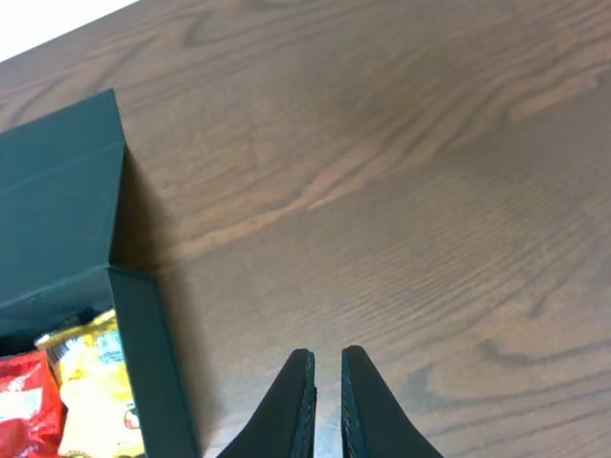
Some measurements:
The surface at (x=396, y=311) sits 15.0in from the camera.
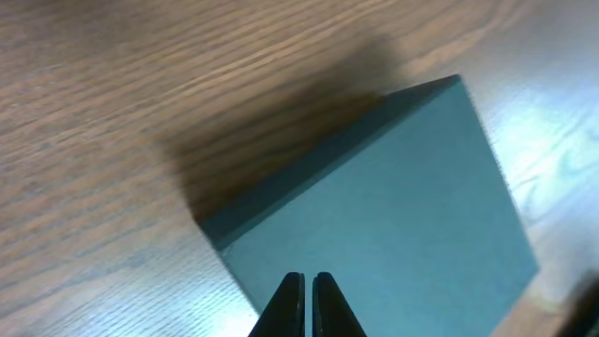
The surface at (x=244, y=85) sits 10.5in from the camera.
